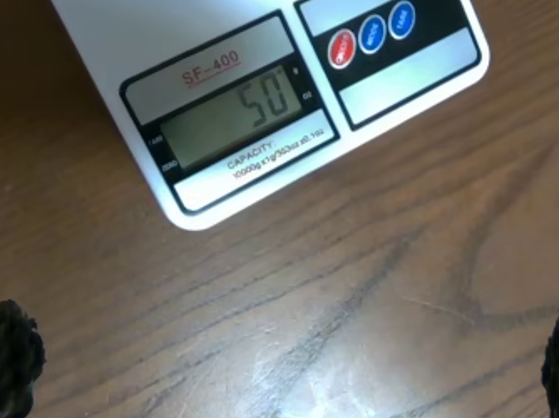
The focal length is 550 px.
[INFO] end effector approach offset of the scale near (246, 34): 13.2 cm
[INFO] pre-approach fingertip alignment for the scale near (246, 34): 2.0 cm to the left, 2.2 cm up
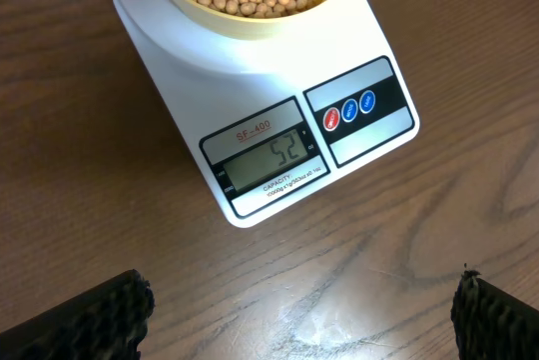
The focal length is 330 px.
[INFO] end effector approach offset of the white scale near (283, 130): 12.9 cm
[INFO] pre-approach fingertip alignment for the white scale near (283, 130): 1.4 cm to the left, 1.0 cm up
